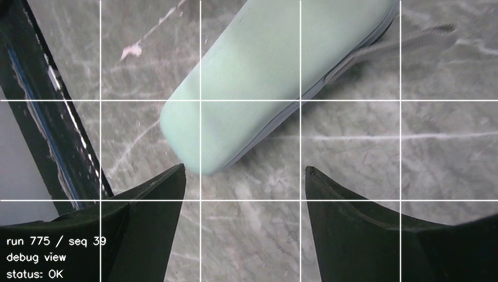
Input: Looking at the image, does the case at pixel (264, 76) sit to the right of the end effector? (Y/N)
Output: Y
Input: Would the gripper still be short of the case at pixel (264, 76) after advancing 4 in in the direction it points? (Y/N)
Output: N
